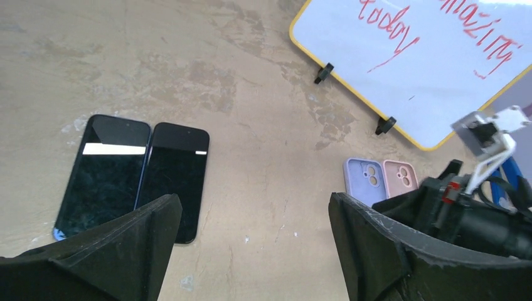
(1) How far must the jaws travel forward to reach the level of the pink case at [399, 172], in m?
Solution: 0.223 metres
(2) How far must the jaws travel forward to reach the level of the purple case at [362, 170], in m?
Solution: 0.205 metres
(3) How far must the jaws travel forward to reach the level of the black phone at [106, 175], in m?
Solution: 0.102 metres
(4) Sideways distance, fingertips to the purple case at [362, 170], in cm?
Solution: 16.6 centimetres right
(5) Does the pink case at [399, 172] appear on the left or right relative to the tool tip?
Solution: Right
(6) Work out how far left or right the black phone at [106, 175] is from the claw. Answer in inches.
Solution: 6.9 inches left
